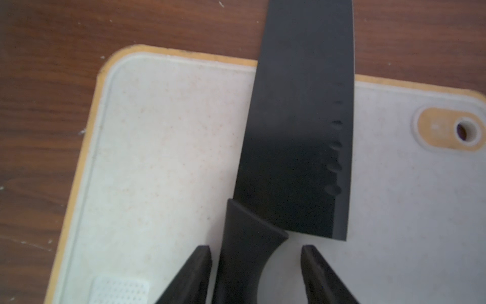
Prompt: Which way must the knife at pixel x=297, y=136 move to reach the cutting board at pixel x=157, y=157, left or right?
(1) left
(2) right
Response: 1

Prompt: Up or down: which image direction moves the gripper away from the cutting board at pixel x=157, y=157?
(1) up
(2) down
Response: 2

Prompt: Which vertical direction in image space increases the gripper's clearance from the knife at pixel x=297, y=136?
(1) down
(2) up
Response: 1

